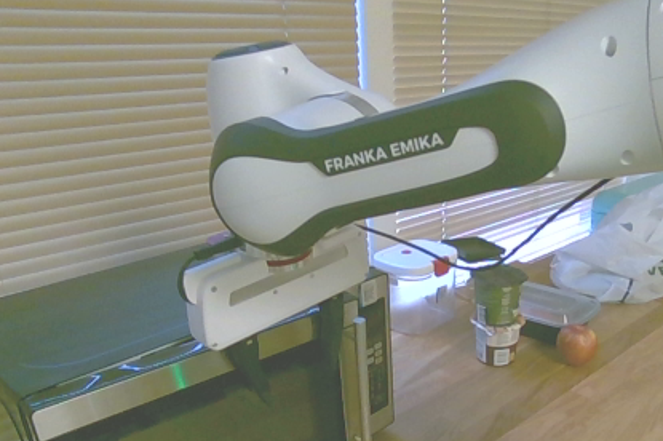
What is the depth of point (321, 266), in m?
0.65
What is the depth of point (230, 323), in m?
0.59
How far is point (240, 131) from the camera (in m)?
0.43
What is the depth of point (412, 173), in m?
0.39
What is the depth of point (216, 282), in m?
0.56
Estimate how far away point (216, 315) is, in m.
0.57
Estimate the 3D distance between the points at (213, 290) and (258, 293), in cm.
5.0
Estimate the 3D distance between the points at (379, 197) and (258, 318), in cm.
25.5
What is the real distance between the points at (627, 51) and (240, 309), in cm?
39.6
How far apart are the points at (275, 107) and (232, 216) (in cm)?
12.2
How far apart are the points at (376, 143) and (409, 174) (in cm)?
2.8
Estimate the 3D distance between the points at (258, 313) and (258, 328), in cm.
1.6
